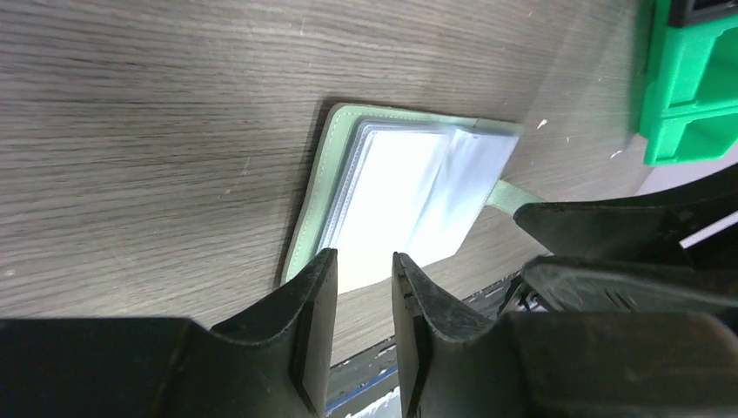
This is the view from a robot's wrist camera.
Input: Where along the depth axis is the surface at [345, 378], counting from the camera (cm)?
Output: 30.6cm or so.
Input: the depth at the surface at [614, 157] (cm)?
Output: About 43.5cm.
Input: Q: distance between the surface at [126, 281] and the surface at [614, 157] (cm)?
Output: Estimated: 48.9cm.
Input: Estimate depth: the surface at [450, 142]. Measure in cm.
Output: 19.0cm, roughly.
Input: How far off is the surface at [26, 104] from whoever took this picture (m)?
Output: I'd estimate 0.088m.
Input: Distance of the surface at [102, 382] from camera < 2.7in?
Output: Yes.
